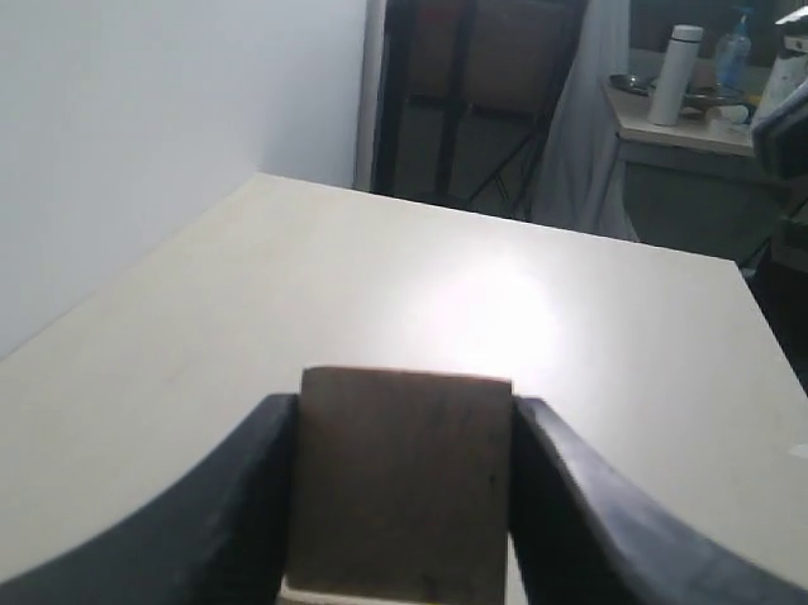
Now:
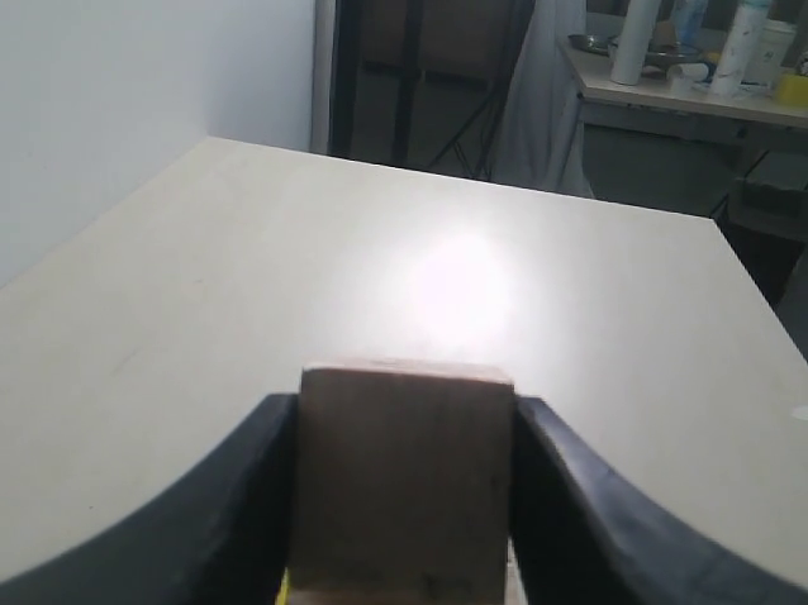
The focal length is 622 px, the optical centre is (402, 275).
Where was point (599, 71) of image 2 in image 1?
[637, 112]
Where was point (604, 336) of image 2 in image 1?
[616, 370]
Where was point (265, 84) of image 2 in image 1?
[314, 123]
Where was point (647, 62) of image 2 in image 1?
[686, 104]
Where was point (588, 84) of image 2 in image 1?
[625, 124]
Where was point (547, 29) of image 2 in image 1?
[589, 69]
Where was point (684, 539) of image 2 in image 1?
on the gripper
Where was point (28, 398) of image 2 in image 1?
[100, 402]
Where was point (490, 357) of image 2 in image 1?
hidden
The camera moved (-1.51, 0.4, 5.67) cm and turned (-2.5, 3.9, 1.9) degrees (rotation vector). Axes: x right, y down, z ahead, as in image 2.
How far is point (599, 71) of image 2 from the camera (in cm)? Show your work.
Match in image 1: (637, 112)
Lens distortion: small
Corrected for the turn = (637, 112) rotated by (2.5, -3.9, -1.9) degrees = (587, 80)
Shift in x = 587 − 599 = -12 px
Pixels from centre = 587 − 402 = 185 px
Depth = (focal length × move right − pixels from centre × move ahead) ÷ shift = (622 × (-1.51) − 185 × 5.67) ÷ (-12) = (-939.22 − 1048.95) ÷ (-12) = -1988.17 ÷ (-12) = 165.7 cm
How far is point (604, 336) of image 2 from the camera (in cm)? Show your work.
Match in image 1: (616, 370)
Lens distortion: small
Corrected for the turn = (616, 370) rotated by (2.5, -3.9, -1.9) degrees = (571, 334)
Shift in x = 571 − 604 = -33 px
Pixels from centre = 571 − 402 = 169 px
Depth = (focal length × move right − pixels from centre × move ahead) ÷ shift = (622 × (-1.51) − 169 × 5.67) ÷ (-33) = (-939.22 − 958.23) ÷ (-33) = -1897.45 ÷ (-33) = 57.5 cm
